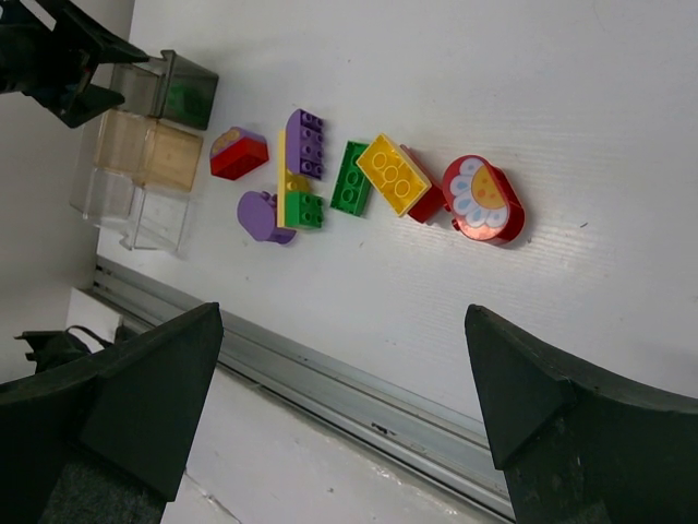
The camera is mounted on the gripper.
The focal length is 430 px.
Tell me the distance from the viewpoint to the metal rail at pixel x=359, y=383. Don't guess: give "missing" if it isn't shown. 38.6 cm
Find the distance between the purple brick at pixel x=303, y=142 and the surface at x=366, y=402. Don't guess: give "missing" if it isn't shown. 24.5 cm
